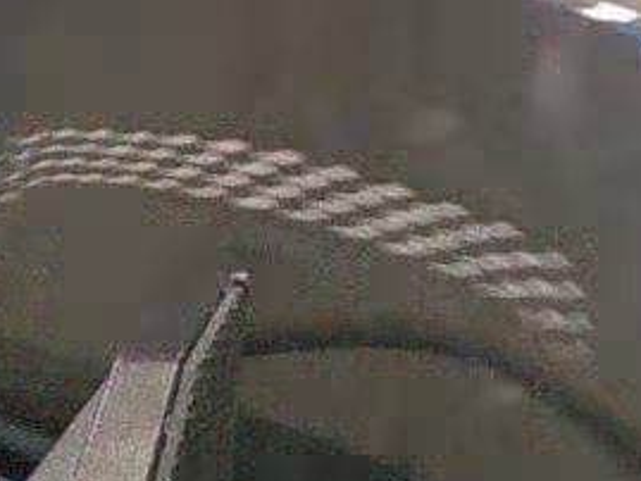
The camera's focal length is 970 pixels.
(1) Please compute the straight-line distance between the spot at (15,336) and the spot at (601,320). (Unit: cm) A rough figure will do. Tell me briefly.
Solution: ~26 centimeters
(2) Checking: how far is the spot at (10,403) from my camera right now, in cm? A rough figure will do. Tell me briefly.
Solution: Depth: 43 centimeters.
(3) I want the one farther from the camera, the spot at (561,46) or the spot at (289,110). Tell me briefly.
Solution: I'd go with the spot at (289,110).
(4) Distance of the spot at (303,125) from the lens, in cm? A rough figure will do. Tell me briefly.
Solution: Maybe 36 centimeters.
